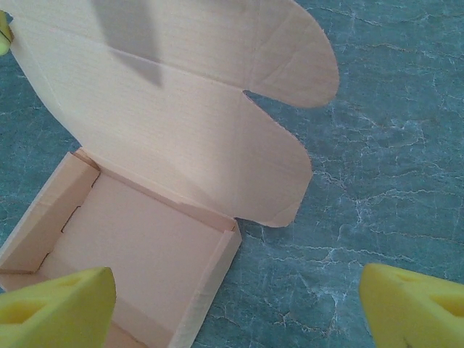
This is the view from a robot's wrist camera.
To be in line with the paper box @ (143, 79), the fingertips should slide 4.3 cm left.
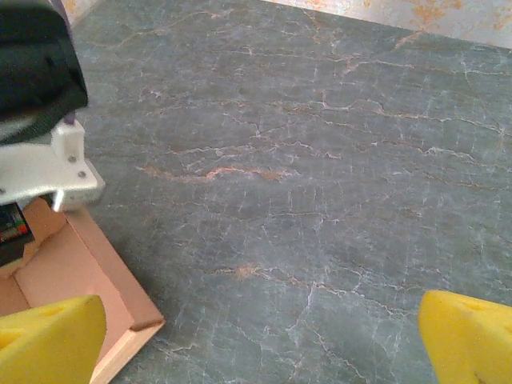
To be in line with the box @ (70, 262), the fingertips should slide 17.0 cm left.
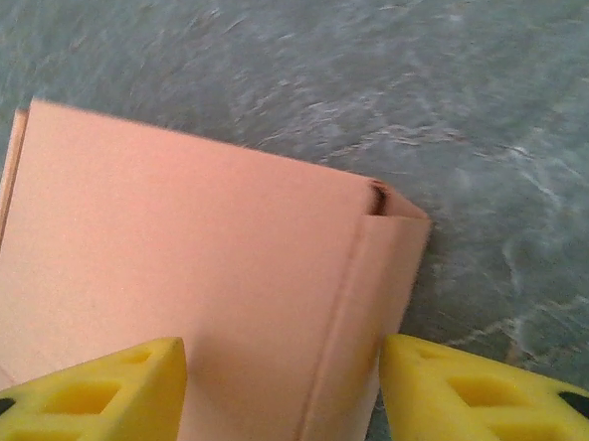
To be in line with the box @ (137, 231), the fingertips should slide 4.1 cm left.
